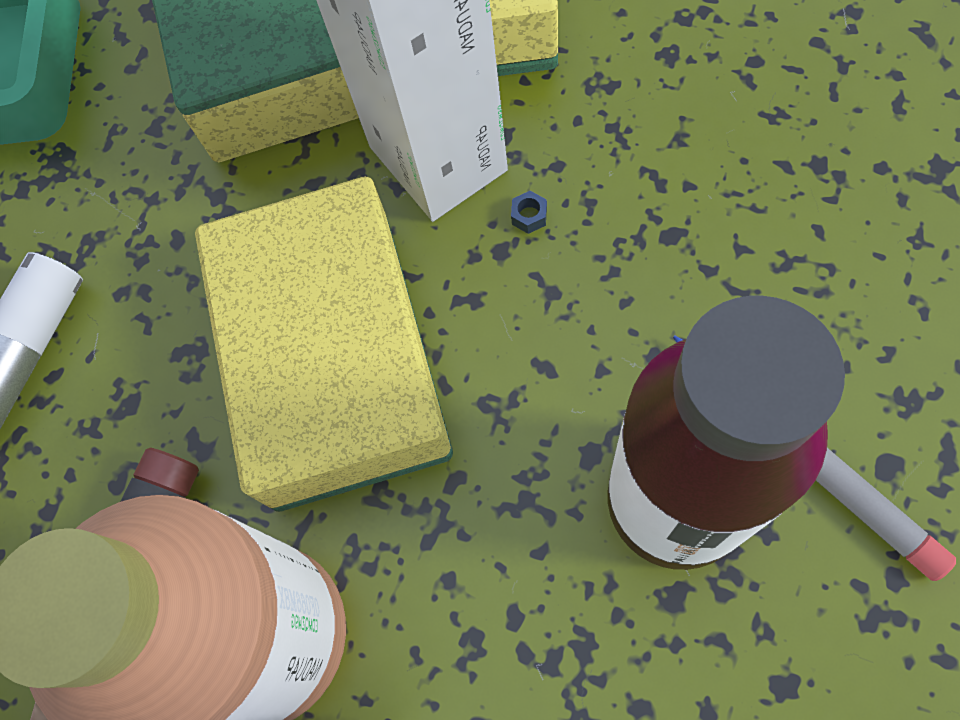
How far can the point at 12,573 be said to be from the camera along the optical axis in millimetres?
168

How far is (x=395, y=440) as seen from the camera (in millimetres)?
260

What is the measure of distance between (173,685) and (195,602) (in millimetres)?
18

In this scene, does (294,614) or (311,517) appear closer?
(294,614)

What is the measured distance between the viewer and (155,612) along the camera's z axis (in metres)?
0.17

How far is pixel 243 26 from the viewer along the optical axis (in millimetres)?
317

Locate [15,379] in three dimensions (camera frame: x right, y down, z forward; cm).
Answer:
(-16.6, 0.7, 30.2)

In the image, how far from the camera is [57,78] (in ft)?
1.16

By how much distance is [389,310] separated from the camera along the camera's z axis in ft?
0.91

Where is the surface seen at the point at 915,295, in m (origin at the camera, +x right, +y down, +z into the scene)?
(0.152, -0.023, 0.295)

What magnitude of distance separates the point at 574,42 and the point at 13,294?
237mm

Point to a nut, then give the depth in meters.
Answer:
[526,203], 0.318 meters

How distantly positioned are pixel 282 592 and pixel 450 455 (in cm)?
8.7

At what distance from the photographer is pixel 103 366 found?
1.031 feet

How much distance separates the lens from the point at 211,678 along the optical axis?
0.19 m

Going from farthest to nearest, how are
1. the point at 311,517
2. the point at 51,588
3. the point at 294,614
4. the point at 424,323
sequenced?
the point at 424,323, the point at 311,517, the point at 294,614, the point at 51,588

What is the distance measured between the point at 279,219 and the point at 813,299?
189 millimetres
